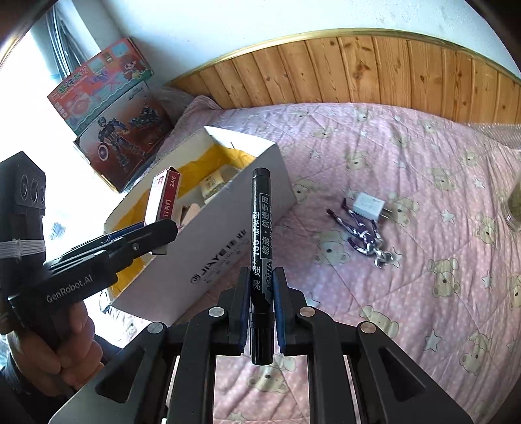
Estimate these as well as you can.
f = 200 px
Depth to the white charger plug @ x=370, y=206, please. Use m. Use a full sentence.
In this image, the depth of the white charger plug @ x=370, y=206 is roughly 0.254 m.
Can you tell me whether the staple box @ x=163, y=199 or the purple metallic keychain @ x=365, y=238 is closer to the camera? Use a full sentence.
Between the staple box @ x=163, y=199 and the purple metallic keychain @ x=365, y=238, the one that comes first in depth is the staple box.
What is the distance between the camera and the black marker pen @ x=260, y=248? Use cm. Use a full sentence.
The black marker pen @ x=260, y=248 lies at roughly 12.4 cm from the camera.
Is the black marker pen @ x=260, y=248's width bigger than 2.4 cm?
no
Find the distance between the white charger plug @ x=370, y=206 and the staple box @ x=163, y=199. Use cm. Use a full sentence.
The actual distance between the white charger plug @ x=370, y=206 and the staple box @ x=163, y=199 is close to 25.7 cm.
